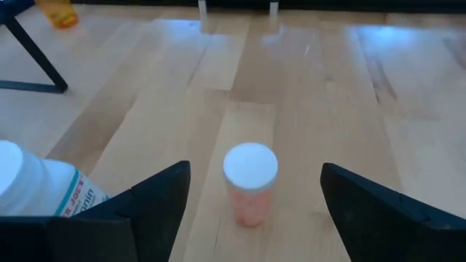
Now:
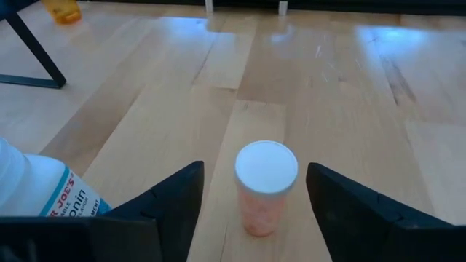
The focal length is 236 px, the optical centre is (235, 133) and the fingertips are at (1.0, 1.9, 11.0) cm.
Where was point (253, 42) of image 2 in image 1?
[245, 43]
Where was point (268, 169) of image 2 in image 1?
[252, 167]
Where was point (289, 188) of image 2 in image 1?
[270, 184]
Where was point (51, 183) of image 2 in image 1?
[64, 184]
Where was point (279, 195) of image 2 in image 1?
[262, 190]
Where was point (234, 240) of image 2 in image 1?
[226, 230]
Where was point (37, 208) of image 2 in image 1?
[54, 206]
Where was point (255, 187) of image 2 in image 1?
[240, 183]
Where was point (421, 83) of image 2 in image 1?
[402, 81]
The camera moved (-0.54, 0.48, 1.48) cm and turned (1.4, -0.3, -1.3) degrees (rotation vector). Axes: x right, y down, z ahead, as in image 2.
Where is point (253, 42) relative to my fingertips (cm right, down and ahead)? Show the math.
Same point in image 1: (245, 43)
Lens distortion: small
Without the rotation = (245, 43) rotated by (-1.4, 0.3, 1.3) degrees = (248, 50)
Parallax in y = 50 - 42 = 8 px, too small to triangulate
Depth ≈ 28.6 cm
Right of the camera = (x - centre x) × depth / focal length = (253 - 235) × 28.6 / 236 = 2.2 cm
Down from the camera = (y - centre y) × depth / focal length = (42 - 133) × 28.6 / 236 = -11.0 cm
From the fingertips = (right, down, depth) - fingertips = (2.2, -11.0, 28.6) - (1.0, 1.9, 11.0) = (1.2, -12.9, 17.6) cm
Between the fingers? no
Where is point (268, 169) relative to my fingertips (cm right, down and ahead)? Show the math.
Same point in image 1: (252, 167)
Lens distortion: small
Without the rotation = (252, 167) rotated by (-1.4, 0.3, 1.3) degrees = (252, 173)
Parallax in x = 252 - 268 = -16 px
Pixels from centre = 252 - 235 = 17 px
Depth = (focal length × move right - pixels from centre × move ahead) / parallax = (236 × (-0.54) - 17 × 1.48) / (-16) = (-127.44 - 25.16) / (-16) = -152.6 / (-16) = 9.5 cm
Right of the camera = (x - centre x) × depth / focal length = (268 - 235) × 9.5 / 236 = 1.3 cm
Down from the camera = (y - centre y) × depth / focal length = (169 - 133) × 9.5 / 236 = 1.4 cm
From the fingertips = (right, down, depth) - fingertips = (1.3, 1.4, 9.5) - (1.0, 1.9, 11.0) = (0.3, -0.5, -1.5) cm
Between the fingers? yes
